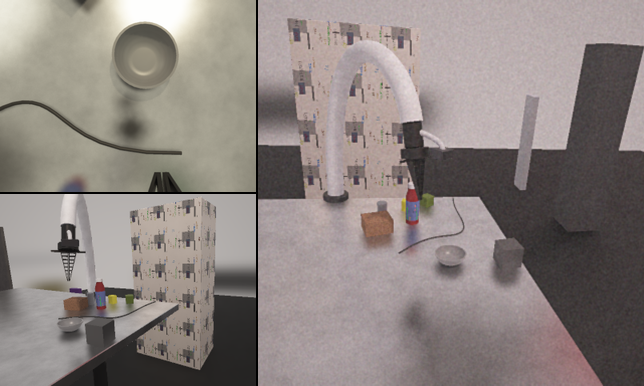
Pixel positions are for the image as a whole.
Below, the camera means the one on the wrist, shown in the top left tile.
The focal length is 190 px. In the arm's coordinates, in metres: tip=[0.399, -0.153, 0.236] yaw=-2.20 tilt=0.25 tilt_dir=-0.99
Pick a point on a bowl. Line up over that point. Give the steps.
Bowl: pixel (145, 55)
Where the gripper would land: (142, 135)
Gap right in the picture: about 0.004 m
Gap up in the picture: about 0.112 m
Picture right, in the arm's axes = (cos(yaw), sin(yaw)) = (cos(-2.20), sin(-2.20)) = (-0.589, -0.808)
Picture up, in the arm's axes = (-sin(yaw), cos(yaw)) = (0.808, -0.589)
Move = gap right * picture right + gap up * picture up = 0.004 * (-0.589, -0.808) + 0.112 * (0.808, -0.589) = (0.088, -0.069) m
Goal = tip + move = (0.399, -0.153) + (0.088, -0.069) = (0.487, -0.222) m
Distance to move = sqrt(0.088^2 + (-0.069)^2) = 0.112 m
Lined up before the move (within 0.02 m)? 0.112 >= 0.02, so no
